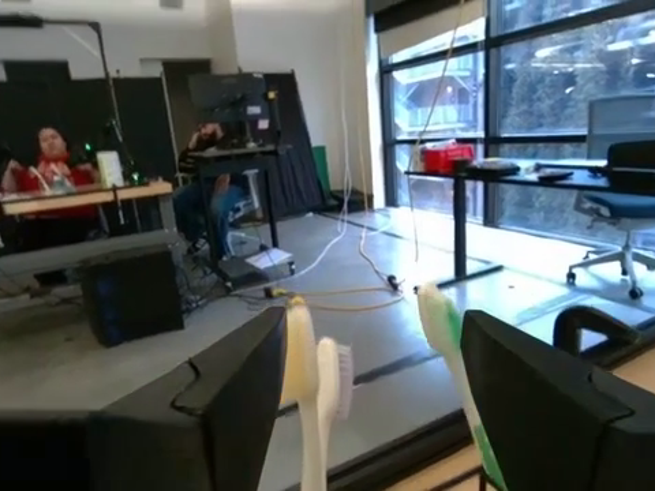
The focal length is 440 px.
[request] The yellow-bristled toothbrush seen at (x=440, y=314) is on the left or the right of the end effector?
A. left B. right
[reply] B.
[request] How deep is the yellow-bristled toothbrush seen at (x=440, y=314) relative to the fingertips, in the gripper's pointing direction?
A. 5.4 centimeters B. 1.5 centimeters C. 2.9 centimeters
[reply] A.
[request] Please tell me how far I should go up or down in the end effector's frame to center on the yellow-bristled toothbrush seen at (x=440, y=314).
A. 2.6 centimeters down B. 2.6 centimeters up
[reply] A.
